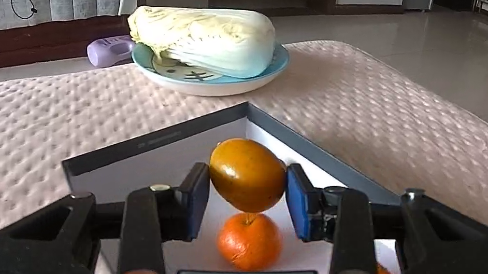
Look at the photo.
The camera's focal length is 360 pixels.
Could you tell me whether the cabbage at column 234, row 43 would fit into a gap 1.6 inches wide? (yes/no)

No

